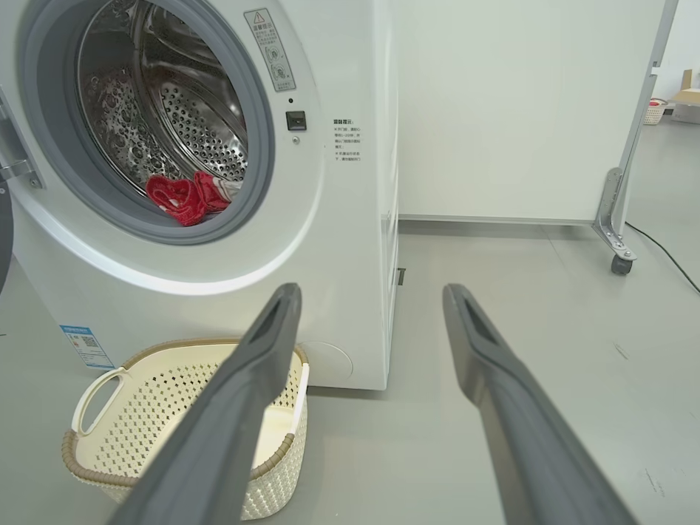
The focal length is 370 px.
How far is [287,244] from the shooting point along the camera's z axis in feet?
1.522

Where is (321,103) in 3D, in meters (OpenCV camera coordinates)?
(-0.027, -0.154, 0.352)

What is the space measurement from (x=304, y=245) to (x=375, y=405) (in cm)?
30.4

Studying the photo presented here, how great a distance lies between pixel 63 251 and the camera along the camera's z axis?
19.79 inches

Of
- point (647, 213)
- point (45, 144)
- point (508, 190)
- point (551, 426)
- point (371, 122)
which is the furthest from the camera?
point (647, 213)

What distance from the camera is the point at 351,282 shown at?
465mm

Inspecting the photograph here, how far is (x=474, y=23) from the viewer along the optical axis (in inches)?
29.34

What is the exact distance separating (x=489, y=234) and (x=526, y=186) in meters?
0.179

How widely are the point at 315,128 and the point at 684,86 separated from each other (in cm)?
292.8

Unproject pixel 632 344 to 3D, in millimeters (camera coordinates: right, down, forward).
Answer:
(538, 158, 675)

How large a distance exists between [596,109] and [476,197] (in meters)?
0.329

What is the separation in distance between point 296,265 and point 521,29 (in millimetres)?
706

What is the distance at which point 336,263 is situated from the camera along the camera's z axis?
1.485 ft

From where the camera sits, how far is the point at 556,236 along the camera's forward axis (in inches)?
40.90

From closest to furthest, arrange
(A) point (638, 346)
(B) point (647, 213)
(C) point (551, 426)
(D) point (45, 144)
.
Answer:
(C) point (551, 426), (D) point (45, 144), (A) point (638, 346), (B) point (647, 213)

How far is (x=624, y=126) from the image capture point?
2.641ft

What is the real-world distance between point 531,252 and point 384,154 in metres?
0.724

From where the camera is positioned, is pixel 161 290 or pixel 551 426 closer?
pixel 551 426

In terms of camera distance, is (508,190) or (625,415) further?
(508,190)

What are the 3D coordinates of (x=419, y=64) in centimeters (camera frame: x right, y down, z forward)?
(15.6, -44.6, 81.1)

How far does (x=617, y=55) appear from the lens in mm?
729

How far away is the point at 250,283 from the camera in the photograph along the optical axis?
487 mm

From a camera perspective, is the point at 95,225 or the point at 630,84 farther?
the point at 630,84
